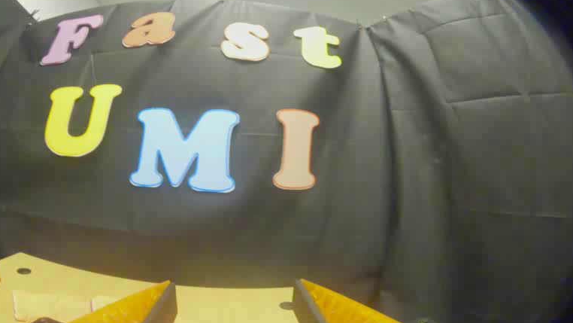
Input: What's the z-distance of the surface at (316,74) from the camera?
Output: 890 mm.
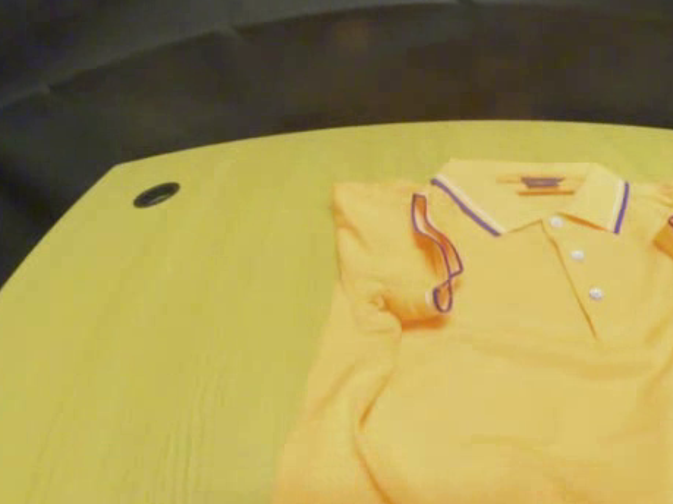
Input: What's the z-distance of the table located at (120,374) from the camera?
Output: 274 mm.
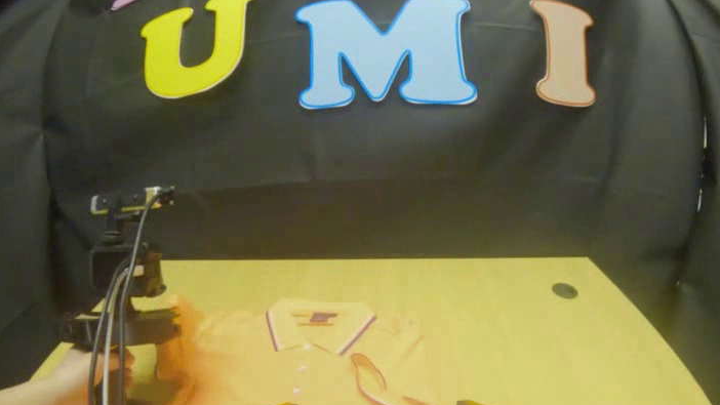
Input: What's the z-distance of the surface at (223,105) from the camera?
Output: 656 mm.
